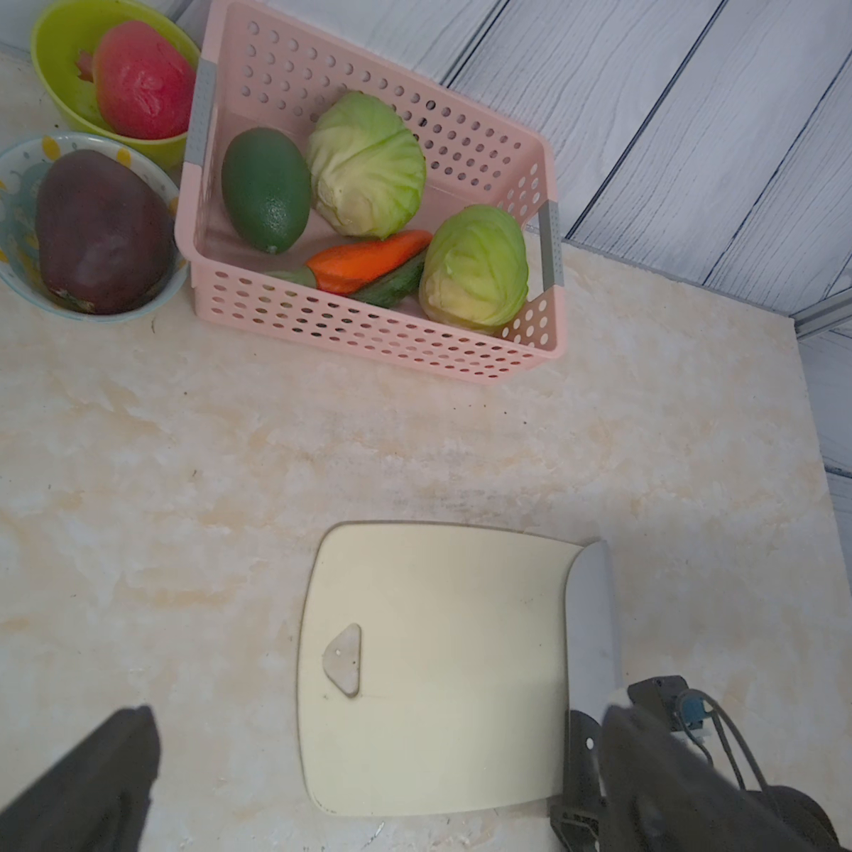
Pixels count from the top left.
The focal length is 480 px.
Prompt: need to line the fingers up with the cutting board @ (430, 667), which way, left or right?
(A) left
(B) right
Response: B

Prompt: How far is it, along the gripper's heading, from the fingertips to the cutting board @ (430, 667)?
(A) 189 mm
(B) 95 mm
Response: A

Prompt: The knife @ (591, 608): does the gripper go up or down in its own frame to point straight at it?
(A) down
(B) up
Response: A

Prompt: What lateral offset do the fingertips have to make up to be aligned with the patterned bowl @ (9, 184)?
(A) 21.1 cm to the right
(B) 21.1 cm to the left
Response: B

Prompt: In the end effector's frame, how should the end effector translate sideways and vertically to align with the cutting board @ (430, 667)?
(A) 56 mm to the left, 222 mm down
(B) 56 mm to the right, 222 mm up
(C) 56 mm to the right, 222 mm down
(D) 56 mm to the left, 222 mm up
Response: C

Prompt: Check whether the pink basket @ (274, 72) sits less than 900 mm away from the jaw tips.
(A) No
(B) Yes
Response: B

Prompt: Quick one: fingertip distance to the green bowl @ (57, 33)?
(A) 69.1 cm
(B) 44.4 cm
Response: B

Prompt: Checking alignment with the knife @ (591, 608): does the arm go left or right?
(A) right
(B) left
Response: A

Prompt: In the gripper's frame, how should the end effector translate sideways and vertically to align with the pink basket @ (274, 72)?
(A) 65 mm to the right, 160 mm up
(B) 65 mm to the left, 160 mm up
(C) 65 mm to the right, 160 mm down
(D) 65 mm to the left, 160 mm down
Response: B

